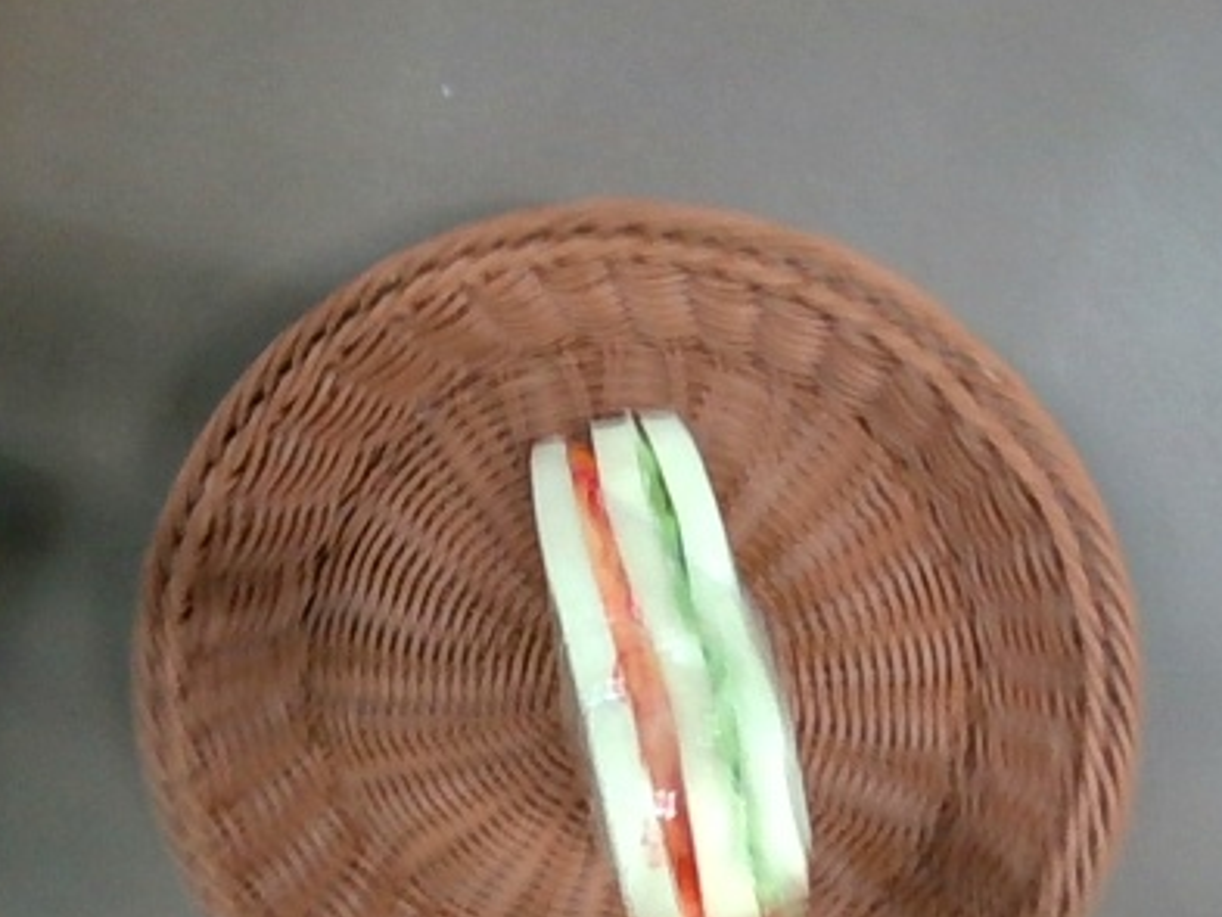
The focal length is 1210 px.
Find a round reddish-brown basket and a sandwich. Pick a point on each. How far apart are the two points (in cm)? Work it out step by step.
Round reddish-brown basket: at (346, 772), depth: about 40.3 cm
Sandwich: at (670, 691), depth: about 30.5 cm
Difference in the image plane: about 11.3 cm
Depth difference = 40.3 - 30.5 = 9.8 cm
Total distance = sqrt(difference in the image plane^2 + depth difference^2) = sqrt(11.3^2 + 9.8^2) = 15.0 cm
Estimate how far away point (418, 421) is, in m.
0.372
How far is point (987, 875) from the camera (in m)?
0.375
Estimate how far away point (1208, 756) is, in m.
0.395
